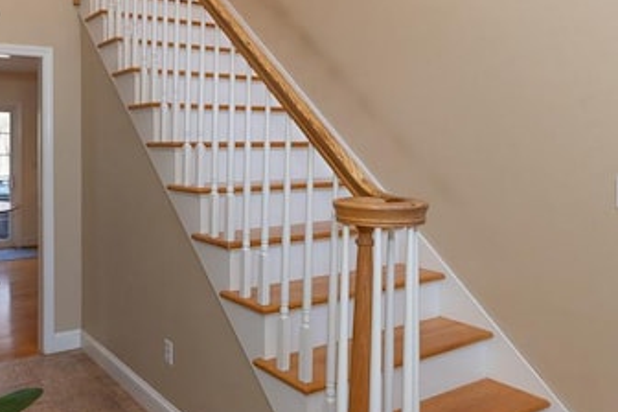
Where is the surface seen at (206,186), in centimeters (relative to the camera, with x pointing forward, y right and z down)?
(254, -46, -9)

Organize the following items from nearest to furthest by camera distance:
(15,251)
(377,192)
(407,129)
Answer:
(377,192), (407,129), (15,251)

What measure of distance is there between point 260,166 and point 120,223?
0.91m

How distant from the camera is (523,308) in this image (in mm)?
2601

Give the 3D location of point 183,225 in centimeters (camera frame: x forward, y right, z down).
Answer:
(260, -58, 9)

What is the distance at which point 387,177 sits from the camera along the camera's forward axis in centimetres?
308

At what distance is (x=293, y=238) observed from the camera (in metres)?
2.60

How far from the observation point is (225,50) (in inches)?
150

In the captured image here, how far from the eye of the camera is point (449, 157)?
9.21ft

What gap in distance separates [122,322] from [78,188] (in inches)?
42.7

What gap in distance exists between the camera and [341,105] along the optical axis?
10.8 feet

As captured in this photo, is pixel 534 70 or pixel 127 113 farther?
pixel 127 113

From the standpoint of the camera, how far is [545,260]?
8.25 feet

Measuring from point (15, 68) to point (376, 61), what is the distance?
602 cm

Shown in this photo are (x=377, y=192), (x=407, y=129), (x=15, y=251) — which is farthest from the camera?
(x=15, y=251)

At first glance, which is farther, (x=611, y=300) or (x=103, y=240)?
(x=103, y=240)

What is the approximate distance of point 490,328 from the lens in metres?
2.71

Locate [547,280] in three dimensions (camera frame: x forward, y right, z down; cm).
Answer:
(252, 92, 30)

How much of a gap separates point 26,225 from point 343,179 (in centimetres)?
780

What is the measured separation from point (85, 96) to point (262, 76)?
219 centimetres

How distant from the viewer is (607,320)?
2353 mm

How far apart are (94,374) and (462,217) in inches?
91.8

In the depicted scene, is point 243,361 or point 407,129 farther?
point 407,129
